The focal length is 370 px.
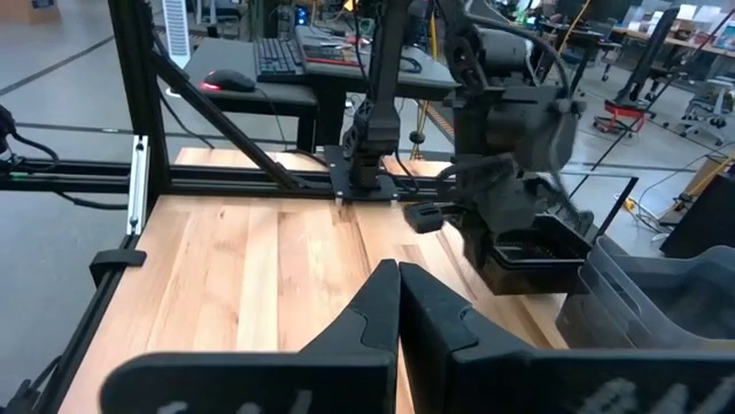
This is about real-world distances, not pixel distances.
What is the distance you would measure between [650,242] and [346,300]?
2.61m

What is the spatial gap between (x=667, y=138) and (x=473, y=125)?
16.998 feet

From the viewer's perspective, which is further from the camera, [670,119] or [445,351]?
[670,119]

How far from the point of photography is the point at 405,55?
1214mm

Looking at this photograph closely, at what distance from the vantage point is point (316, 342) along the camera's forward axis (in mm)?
60

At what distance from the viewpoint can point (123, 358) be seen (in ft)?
1.27

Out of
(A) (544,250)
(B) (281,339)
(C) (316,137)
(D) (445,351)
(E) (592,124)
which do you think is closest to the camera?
(D) (445,351)

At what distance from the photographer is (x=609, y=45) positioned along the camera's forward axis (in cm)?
407.3

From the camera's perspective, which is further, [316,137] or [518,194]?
[316,137]

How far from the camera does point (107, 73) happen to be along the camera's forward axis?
3518 mm

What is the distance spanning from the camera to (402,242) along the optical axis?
0.63 metres

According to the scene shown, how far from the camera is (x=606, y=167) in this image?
10.763 ft

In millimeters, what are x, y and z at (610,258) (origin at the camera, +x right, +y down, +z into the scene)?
(265, 53, 397)

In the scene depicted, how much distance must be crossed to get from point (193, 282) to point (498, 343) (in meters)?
0.50

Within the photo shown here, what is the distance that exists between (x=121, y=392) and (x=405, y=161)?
85.1 centimetres

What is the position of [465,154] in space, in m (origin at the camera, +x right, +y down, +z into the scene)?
(0.113, -0.061, 0.415)

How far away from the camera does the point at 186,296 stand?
0.47m

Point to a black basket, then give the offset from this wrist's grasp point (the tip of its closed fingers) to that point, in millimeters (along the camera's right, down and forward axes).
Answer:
(534,255), offset (213, 43, 378)

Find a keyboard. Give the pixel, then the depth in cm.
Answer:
(281, 55), 116.4 cm
